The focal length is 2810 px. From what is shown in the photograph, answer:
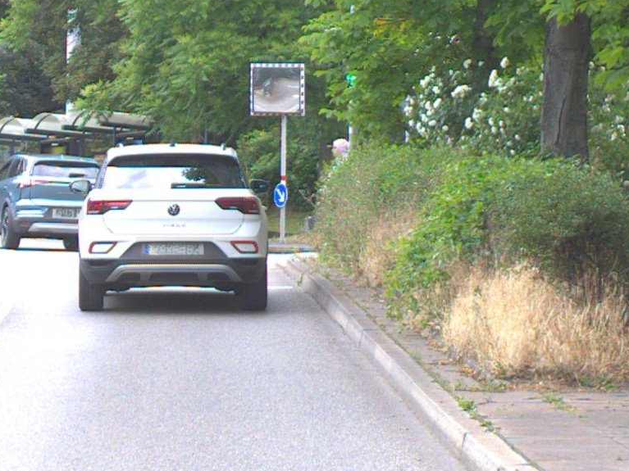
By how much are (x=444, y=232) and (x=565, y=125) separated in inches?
204

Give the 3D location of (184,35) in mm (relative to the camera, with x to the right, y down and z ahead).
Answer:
(-2677, -4117, 58032)

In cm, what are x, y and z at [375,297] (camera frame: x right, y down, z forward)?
(56, 57, 2621)

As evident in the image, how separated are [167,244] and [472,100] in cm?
722

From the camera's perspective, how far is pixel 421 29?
34197 millimetres

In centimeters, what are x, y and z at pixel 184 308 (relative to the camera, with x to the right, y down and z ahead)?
(-124, 69, 2678)

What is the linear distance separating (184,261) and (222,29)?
31.6 meters

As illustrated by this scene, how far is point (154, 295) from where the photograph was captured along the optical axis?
26.0 m

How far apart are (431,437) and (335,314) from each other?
1029 cm

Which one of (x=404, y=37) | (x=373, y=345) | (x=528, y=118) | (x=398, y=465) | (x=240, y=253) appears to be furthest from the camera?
(x=404, y=37)

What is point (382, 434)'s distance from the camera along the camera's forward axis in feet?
52.0

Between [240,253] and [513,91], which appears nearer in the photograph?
[240,253]

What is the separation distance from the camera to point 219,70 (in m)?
54.6

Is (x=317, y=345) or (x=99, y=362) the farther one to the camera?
(x=317, y=345)

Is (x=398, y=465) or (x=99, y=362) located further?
(x=99, y=362)

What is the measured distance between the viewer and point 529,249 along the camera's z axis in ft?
63.7

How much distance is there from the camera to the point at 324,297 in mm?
29042

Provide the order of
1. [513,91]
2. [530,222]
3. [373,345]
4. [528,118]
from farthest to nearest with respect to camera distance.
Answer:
[513,91], [528,118], [373,345], [530,222]

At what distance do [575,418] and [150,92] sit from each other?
46914 mm

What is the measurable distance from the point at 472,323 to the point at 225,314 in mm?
6809

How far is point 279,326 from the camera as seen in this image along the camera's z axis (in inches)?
963

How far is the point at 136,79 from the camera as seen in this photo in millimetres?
65372

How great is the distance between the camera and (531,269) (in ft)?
63.8
